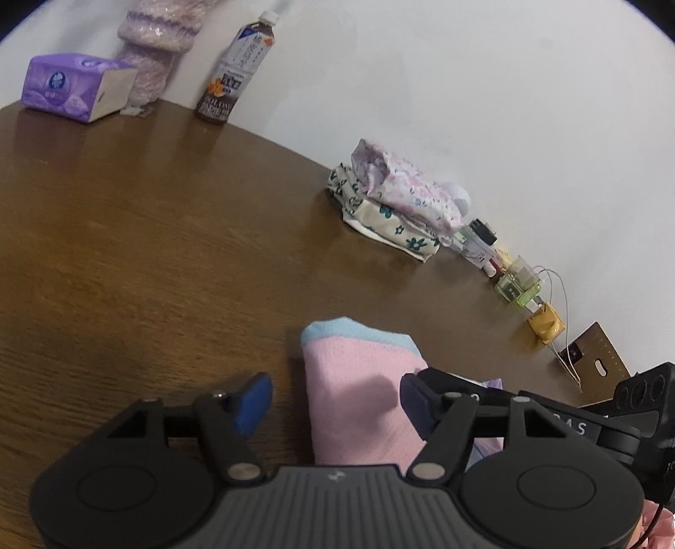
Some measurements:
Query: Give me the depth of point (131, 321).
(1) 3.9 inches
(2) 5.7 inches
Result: 2
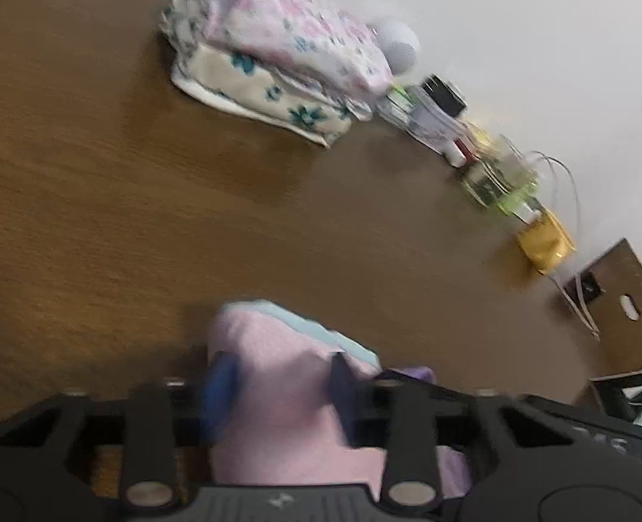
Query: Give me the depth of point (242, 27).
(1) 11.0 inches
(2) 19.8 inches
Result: 1
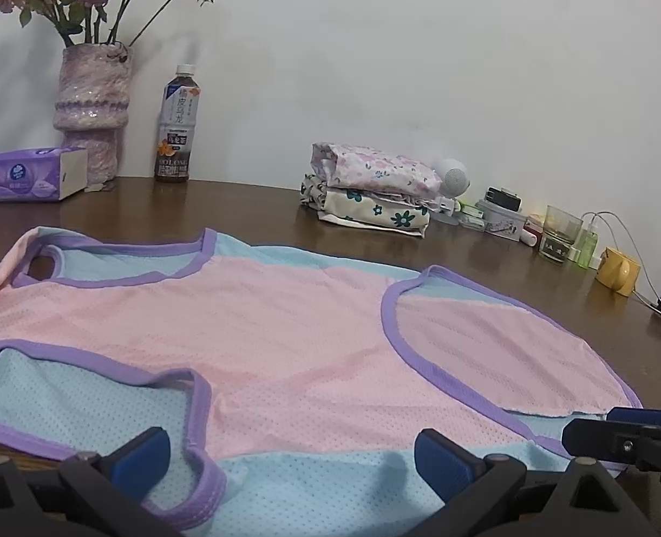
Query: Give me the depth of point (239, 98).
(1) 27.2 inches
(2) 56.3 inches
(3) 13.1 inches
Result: 1
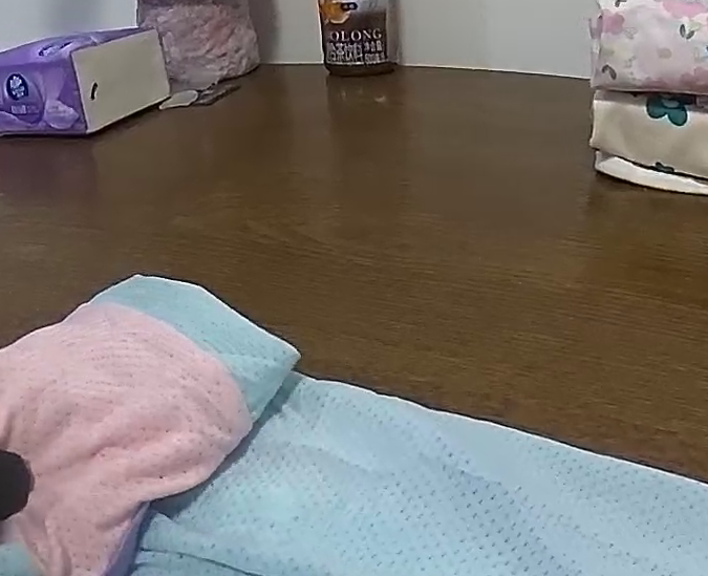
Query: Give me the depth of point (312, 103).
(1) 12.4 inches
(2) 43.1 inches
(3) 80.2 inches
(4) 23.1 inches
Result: 4
